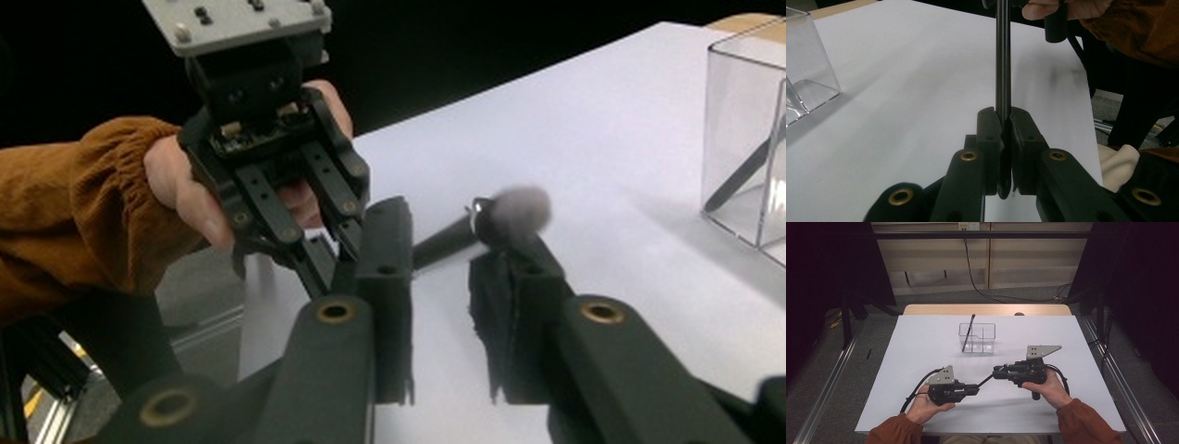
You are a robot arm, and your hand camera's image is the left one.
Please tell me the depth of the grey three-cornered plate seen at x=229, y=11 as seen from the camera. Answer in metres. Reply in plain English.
In this image, the depth of the grey three-cornered plate seen at x=229, y=11 is roughly 0.191 m.
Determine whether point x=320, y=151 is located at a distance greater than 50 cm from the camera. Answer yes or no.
no
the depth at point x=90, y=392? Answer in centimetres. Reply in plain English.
Measured from the camera, point x=90, y=392 is 156.5 cm away.
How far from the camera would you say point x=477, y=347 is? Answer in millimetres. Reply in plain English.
Point x=477, y=347 sits 252 mm from the camera.
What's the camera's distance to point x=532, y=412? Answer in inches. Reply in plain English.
The distance between the lens and point x=532, y=412 is 8.4 in.
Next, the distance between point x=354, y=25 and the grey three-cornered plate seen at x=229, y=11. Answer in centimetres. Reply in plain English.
The direct distance between point x=354, y=25 and the grey three-cornered plate seen at x=229, y=11 works out to 72.0 cm.
